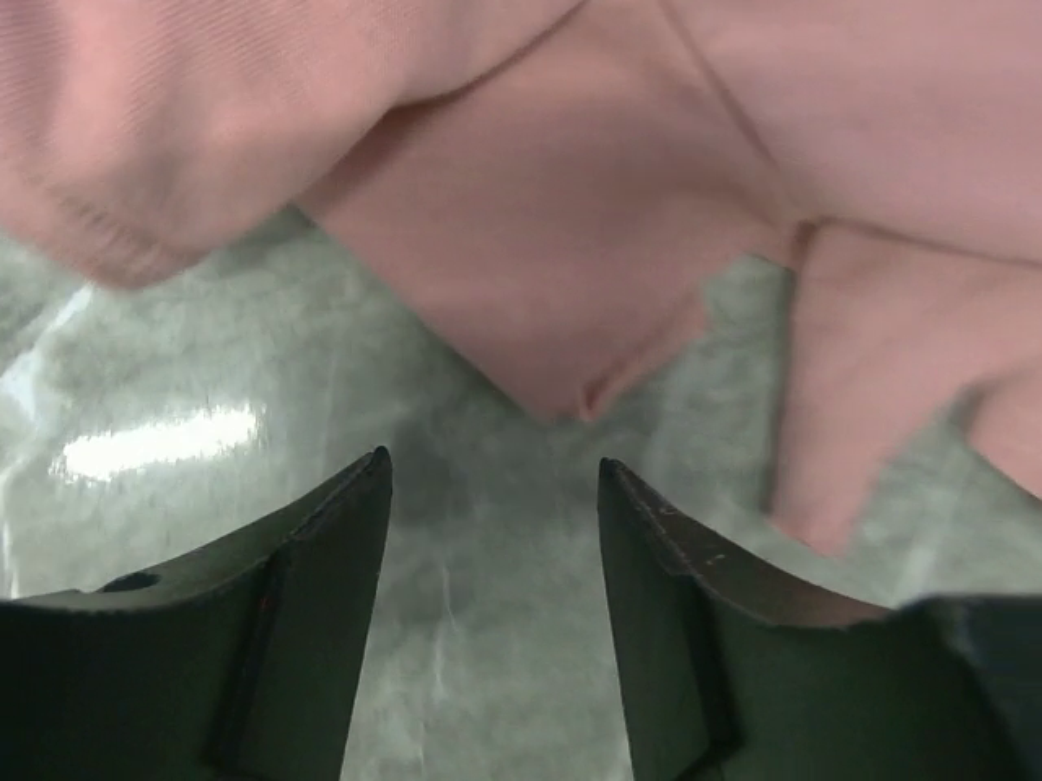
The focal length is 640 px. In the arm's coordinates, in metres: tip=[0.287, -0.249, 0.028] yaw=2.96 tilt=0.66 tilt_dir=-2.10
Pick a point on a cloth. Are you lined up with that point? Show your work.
Cloth: pixel (544, 166)
Spot straight below the gripper: (480, 447)
Offset right in the image ~ 0.013 m
Offset up in the image ~ 0.068 m
Image right, in the arm's axes = (cos(yaw), sin(yaw)) = (cos(2.96), sin(2.96)) = (-0.984, 0.181)
Image up, in the arm's axes = (-sin(yaw), cos(yaw)) = (-0.181, -0.984)
Move = offset right * image right + offset up * image up = 0.013 * (-0.984, 0.181) + 0.068 * (-0.181, -0.984) = (-0.025, -0.065) m
Goal = tip + move = (0.287, -0.249) + (-0.025, -0.065) = (0.262, -0.314) m
Distance to move = sqrt((-0.025)**2 + (-0.065)**2) = 0.070 m
Lined up (within 0.02 m)? 0.070 >= 0.02, so no
